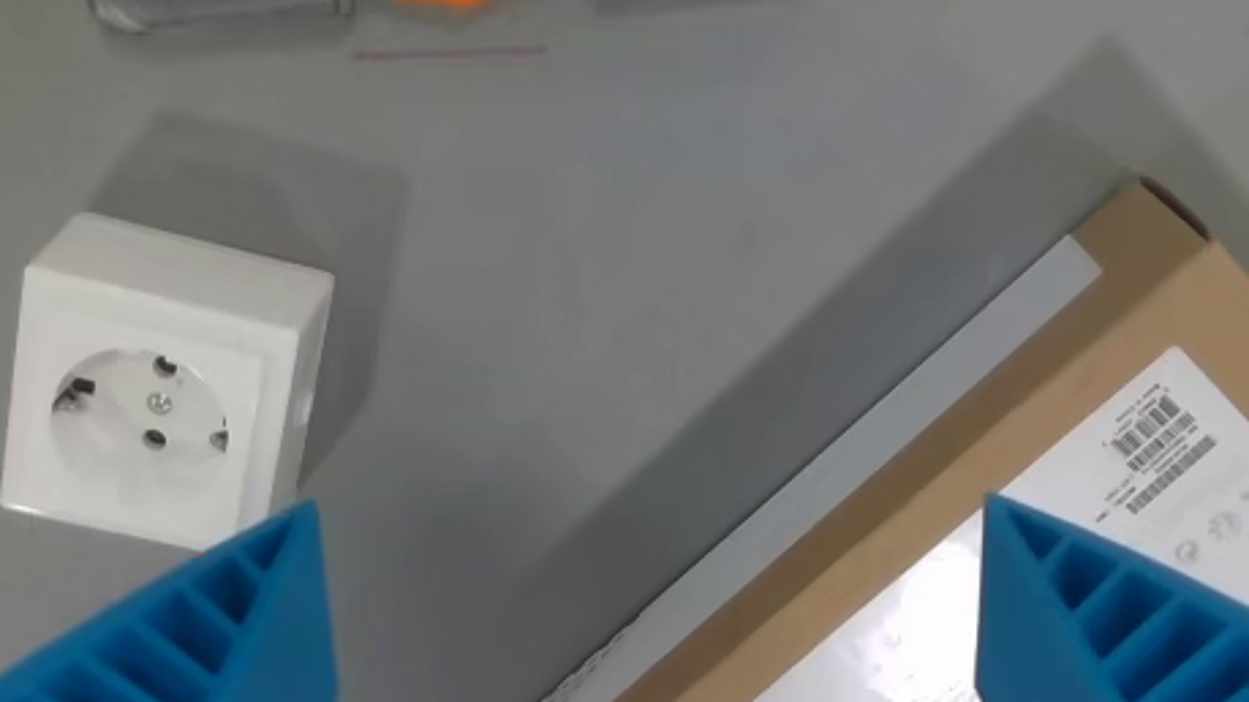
Can you estimate how wide the white socket located at (x=164, y=376) actually is? Measured across, the white socket located at (x=164, y=376) comes to 6.7cm.
